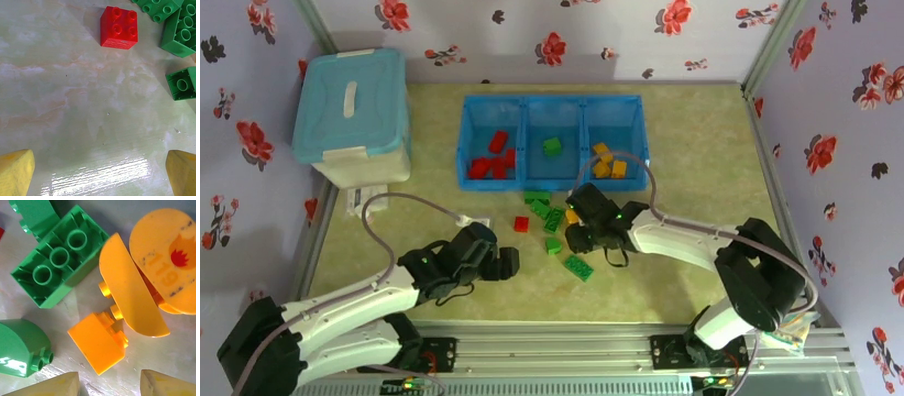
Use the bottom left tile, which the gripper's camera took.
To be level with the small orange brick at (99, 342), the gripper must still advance 0.9 in.
